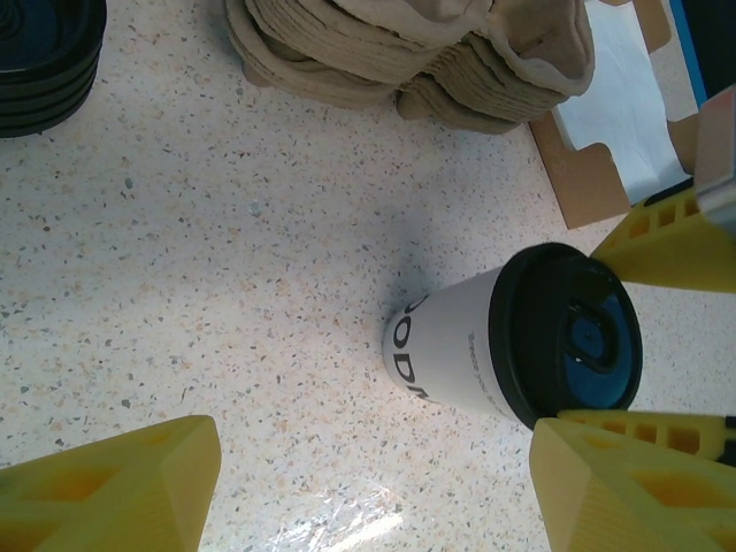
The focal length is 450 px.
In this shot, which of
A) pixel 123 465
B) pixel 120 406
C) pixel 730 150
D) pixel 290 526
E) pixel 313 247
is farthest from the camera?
pixel 313 247

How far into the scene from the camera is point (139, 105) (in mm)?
229

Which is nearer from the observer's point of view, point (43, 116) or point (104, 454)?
point (104, 454)

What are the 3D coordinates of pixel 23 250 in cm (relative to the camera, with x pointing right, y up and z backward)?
(-15.0, 1.1, -19.2)

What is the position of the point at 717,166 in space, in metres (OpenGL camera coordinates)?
(0.081, 0.025, -0.103)

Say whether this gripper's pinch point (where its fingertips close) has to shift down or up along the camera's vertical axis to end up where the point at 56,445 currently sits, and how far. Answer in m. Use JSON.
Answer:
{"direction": "down", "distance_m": 0.037}

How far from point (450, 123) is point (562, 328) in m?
0.164

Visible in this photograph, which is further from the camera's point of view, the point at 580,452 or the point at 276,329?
the point at 276,329

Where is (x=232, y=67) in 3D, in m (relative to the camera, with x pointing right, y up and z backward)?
(-0.079, 0.122, -0.260)

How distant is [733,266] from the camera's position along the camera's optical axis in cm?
18.1

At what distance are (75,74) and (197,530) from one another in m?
0.177

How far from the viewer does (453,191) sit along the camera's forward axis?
0.335m

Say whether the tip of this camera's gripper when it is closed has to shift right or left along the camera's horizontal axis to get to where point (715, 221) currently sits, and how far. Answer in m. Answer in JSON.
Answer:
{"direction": "right", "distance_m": 0.079}

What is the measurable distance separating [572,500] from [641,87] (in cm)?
51.4

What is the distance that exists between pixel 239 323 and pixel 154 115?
0.385 ft

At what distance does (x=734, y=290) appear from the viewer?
190 millimetres

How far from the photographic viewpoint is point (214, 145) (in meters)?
0.245

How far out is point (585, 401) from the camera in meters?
0.177

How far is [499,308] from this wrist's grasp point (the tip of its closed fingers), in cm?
10.6

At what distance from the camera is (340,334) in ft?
0.868

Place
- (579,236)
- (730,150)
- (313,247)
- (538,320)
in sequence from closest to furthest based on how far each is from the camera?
(730,150)
(538,320)
(313,247)
(579,236)

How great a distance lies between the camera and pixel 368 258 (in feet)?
0.933

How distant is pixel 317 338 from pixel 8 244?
0.494 feet

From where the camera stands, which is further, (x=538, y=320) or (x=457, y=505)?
(x=457, y=505)

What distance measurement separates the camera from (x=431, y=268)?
310 millimetres

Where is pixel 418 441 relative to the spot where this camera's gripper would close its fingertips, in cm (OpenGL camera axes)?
(3.0, -6.9, -18.5)

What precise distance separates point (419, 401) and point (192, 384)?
0.453 ft
